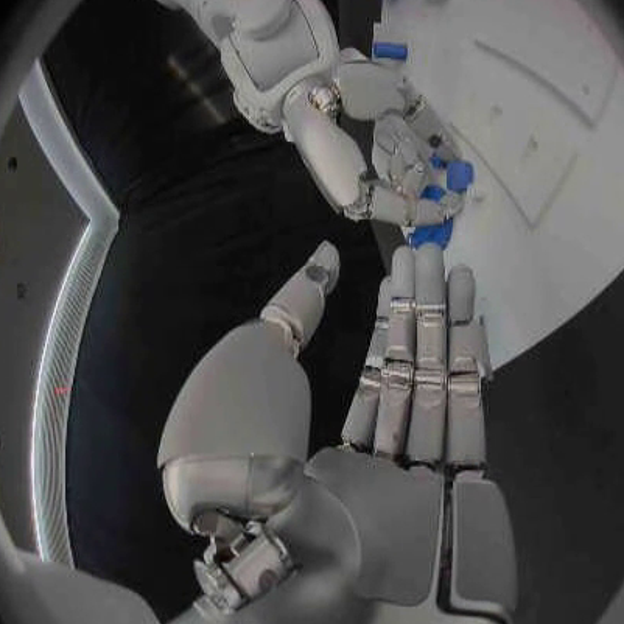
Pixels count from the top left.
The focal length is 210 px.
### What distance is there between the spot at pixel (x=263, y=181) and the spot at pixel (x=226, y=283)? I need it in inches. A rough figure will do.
20

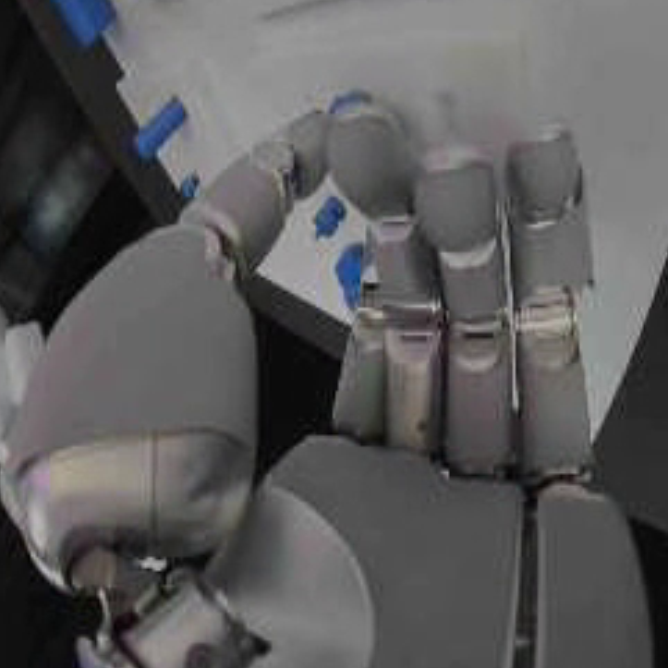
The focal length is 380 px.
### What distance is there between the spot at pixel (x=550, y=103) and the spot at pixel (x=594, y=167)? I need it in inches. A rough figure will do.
1

